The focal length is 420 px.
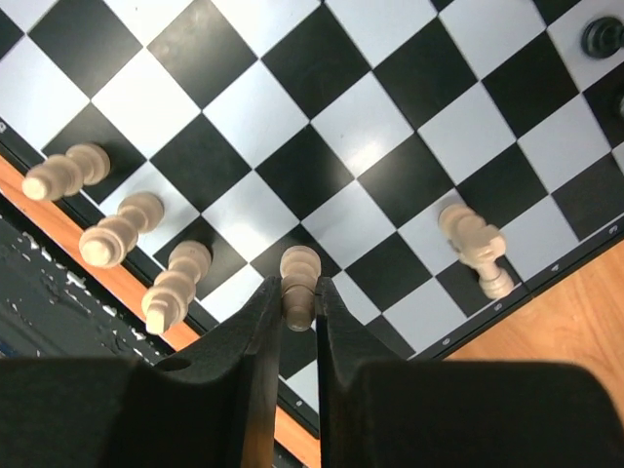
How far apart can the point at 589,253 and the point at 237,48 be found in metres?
0.188

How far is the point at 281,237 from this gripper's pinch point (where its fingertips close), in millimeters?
48

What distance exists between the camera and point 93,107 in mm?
170

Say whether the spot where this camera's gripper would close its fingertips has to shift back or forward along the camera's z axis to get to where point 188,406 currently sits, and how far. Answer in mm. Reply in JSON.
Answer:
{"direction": "back", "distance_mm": 103}

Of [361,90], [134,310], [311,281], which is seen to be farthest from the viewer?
[134,310]

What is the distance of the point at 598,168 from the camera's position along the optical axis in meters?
0.186

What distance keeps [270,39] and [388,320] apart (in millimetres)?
140

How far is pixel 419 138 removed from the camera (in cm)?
17.8

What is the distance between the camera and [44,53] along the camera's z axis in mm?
162

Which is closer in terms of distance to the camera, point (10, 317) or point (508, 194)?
point (508, 194)

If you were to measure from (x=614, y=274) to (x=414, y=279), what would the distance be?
0.117 meters

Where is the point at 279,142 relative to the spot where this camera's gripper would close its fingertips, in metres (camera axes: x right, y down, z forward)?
(-0.010, -0.057, 0.028)

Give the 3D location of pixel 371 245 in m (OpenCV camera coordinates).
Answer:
(0.028, 0.005, 0.196)

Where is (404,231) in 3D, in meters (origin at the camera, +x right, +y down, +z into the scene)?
(0.043, -0.001, 0.193)

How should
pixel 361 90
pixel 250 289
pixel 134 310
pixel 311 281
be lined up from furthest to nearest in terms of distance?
pixel 134 310
pixel 250 289
pixel 361 90
pixel 311 281

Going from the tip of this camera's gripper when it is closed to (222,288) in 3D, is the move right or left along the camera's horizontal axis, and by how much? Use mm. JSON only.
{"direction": "left", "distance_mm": 38}

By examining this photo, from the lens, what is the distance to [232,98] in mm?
170

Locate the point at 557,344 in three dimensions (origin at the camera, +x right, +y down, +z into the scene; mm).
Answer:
(142, 64, 240)

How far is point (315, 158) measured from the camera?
180 millimetres

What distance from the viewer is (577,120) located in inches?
6.98

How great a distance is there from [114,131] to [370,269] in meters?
0.128

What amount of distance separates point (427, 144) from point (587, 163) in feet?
0.243

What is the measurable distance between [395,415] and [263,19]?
6.40 inches

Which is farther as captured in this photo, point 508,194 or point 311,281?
point 508,194

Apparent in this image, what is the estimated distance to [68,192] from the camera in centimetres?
15.3

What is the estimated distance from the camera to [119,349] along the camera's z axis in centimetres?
23.2
